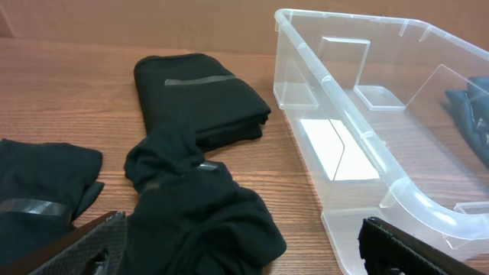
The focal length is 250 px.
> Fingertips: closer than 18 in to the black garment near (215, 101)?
yes
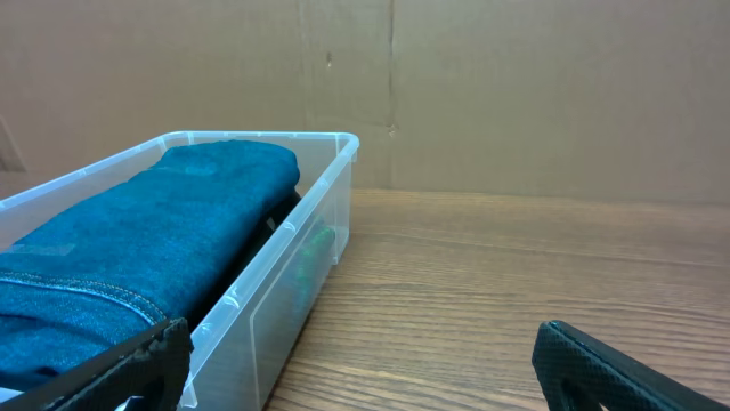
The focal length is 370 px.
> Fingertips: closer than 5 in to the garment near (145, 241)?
no
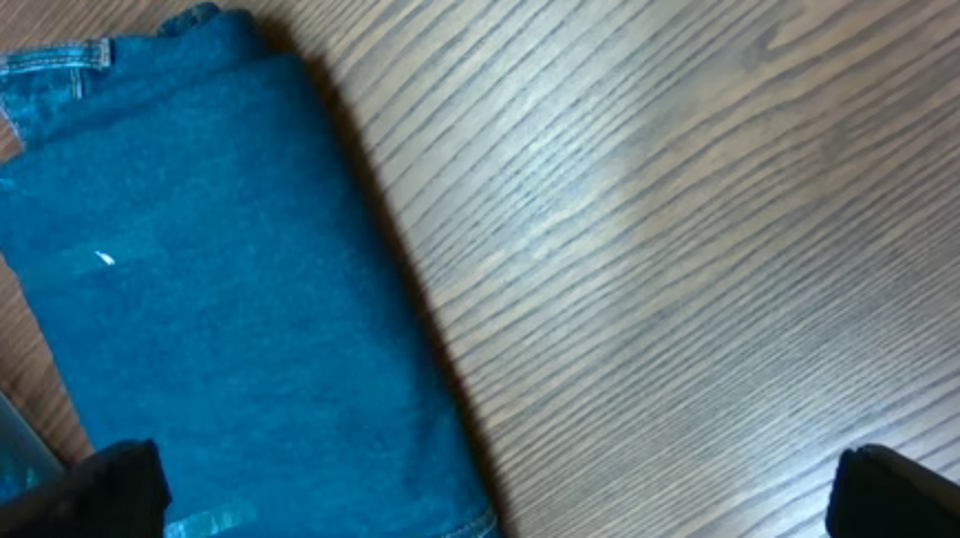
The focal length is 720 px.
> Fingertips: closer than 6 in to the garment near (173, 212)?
no
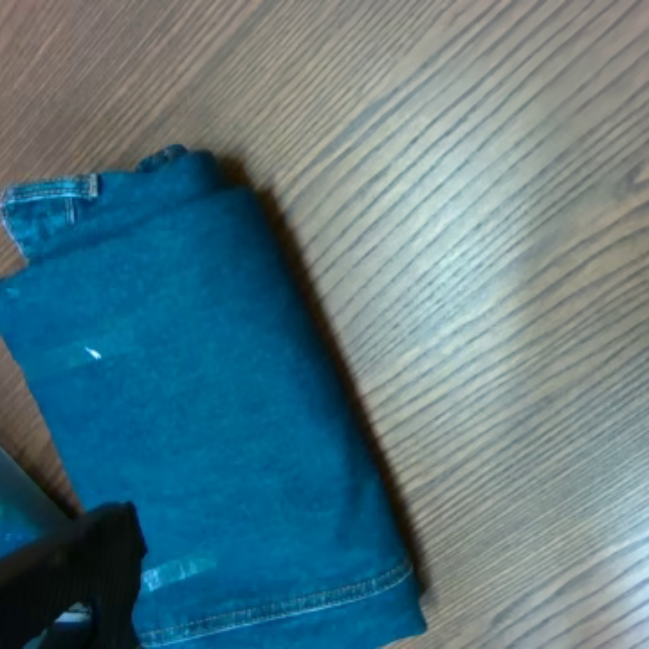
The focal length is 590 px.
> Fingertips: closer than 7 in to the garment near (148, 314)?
no
